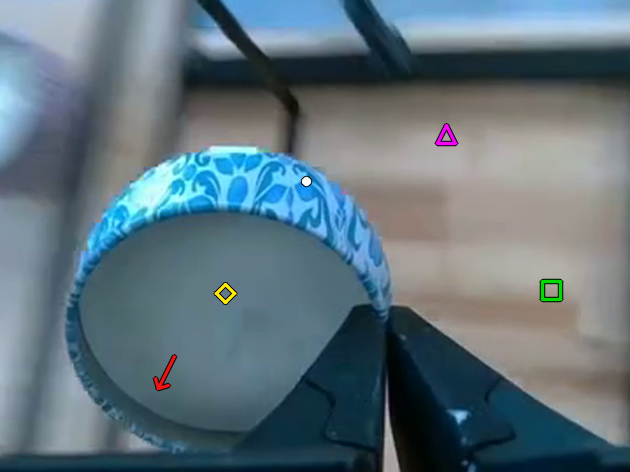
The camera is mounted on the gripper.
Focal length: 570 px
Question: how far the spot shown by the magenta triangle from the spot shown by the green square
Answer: approx. 4.4 inches

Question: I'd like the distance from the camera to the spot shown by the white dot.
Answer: approx. 4.0 inches

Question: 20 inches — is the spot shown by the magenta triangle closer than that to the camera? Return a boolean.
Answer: true

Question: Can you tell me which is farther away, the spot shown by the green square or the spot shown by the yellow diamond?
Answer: the spot shown by the green square

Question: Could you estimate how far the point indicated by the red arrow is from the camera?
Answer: approx. 4.7 inches

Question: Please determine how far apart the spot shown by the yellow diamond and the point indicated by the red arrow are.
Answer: approx. 1.0 inches

